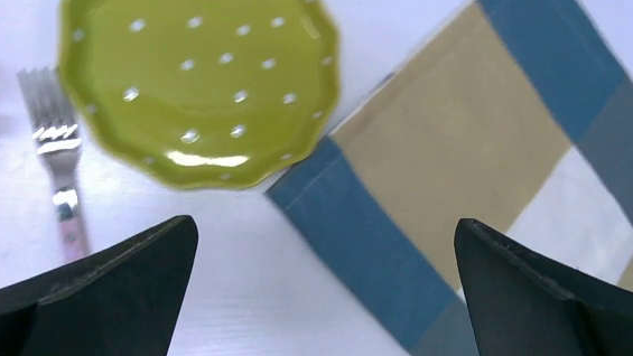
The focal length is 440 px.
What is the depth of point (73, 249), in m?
0.29
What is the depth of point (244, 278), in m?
0.33
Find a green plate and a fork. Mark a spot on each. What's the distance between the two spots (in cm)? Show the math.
Green plate: at (201, 40), depth: about 31.9 cm
Fork: at (58, 143), depth: about 29.3 cm
Offset across the image: about 11.7 cm
Depth offset = 31.9 - 29.3 = 2.6 cm
Straight-line distance = sqrt(offset across the image^2 + depth offset^2) = sqrt(11.7^2 + 2.6^2) = 12.0 cm
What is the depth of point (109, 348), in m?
0.09
